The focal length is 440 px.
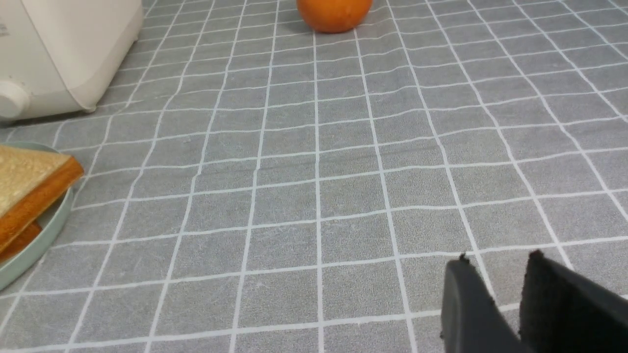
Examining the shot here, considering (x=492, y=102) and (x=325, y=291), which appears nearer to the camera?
(x=325, y=291)

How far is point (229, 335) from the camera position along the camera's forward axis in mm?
249

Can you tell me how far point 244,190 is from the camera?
338mm

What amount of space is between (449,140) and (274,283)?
0.180m

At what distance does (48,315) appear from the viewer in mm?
274

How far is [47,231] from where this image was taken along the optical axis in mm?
312

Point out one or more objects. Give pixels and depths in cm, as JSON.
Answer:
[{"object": "plate", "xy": [44, 230], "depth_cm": 31.0}]

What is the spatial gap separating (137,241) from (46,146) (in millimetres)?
149

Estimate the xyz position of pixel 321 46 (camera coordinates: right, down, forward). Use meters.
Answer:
(-0.003, -0.157, 0.507)

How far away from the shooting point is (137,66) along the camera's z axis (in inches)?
20.72

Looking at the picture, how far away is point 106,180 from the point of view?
0.368m

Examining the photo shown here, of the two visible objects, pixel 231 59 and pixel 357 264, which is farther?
pixel 231 59

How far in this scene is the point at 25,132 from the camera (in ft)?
1.427

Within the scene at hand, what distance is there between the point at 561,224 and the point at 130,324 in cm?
26.7

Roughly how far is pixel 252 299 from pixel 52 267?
147mm

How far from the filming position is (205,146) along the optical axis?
0.388 m

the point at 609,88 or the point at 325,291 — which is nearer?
the point at 325,291

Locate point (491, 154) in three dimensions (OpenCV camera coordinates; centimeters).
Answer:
(12.6, -2.3, 33.4)
